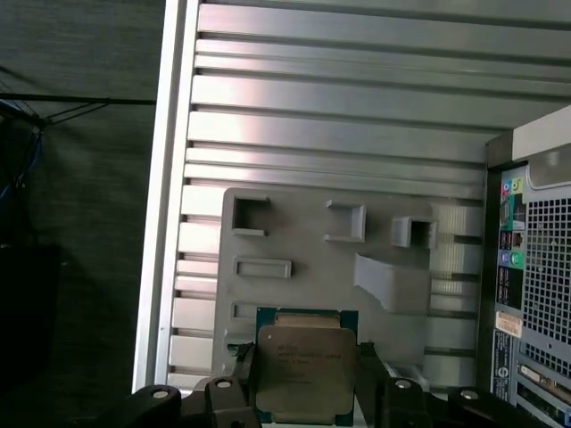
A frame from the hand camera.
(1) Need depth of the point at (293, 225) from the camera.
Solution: 36.8 centimeters
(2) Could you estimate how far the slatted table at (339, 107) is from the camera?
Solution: 37.8 centimeters
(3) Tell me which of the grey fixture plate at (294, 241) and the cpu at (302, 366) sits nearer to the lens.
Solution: the cpu
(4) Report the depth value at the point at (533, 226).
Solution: 30.6 centimeters
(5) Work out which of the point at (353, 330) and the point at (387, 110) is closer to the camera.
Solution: the point at (353, 330)
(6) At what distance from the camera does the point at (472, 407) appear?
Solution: 10.4 centimeters
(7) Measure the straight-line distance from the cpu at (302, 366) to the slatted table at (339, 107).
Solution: 29.4 centimeters
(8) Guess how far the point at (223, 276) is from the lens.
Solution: 36.6 centimeters
